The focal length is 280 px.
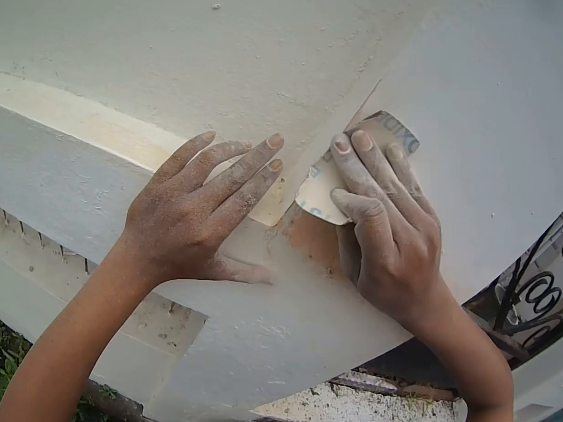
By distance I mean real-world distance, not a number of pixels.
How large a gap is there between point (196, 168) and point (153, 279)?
0.101 m

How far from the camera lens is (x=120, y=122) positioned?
226 mm

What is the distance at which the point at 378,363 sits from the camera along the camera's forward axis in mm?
648

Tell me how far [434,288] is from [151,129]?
0.277 metres

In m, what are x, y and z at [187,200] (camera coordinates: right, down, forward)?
(-0.065, -0.008, 0.190)

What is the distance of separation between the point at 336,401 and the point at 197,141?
31.02 inches

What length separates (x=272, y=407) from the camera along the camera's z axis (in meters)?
0.566

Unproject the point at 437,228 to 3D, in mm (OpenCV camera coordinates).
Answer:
(105, 9, 168)

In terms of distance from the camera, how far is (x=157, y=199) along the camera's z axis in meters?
0.190

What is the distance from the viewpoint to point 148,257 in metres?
0.202

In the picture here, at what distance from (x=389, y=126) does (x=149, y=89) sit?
0.673 ft

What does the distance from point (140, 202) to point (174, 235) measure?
0.041 m

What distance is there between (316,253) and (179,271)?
11.5 centimetres

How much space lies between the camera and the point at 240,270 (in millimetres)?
235

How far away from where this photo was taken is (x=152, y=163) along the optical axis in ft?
0.680

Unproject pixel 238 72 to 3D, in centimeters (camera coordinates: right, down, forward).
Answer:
(-3.3, -11.5, 20.9)

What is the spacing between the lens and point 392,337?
1.032 ft

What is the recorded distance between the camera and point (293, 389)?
0.429 m
